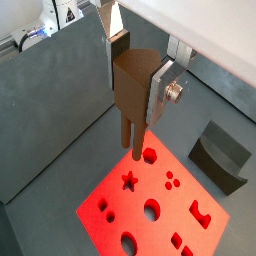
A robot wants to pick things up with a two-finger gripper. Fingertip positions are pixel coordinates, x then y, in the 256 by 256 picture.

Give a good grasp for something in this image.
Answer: [[214, 156], [219, 190]]

